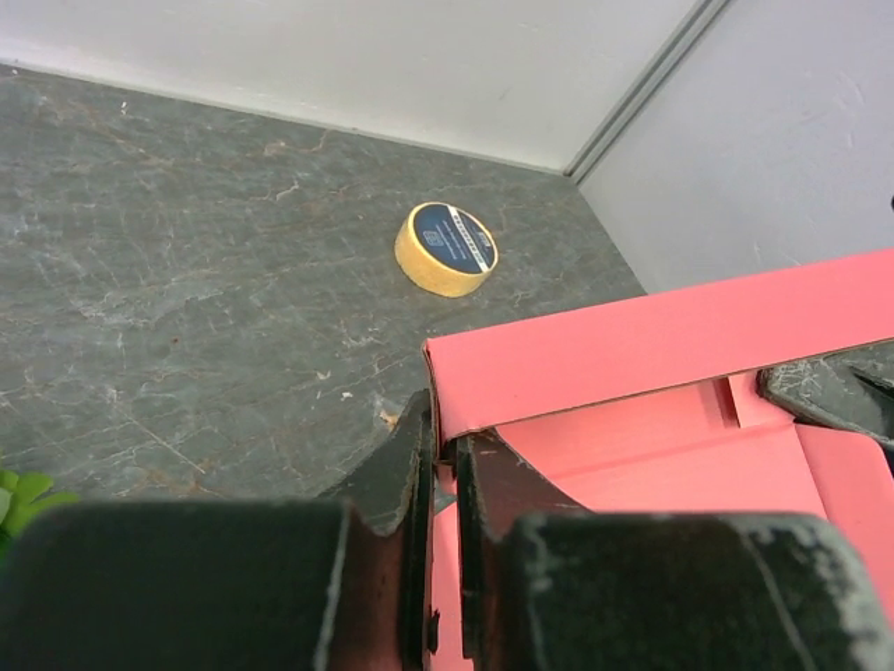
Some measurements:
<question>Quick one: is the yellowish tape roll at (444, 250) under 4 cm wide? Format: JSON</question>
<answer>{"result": false}</answer>
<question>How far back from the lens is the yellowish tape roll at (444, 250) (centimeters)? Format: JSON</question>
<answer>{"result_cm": 54.6}</answer>
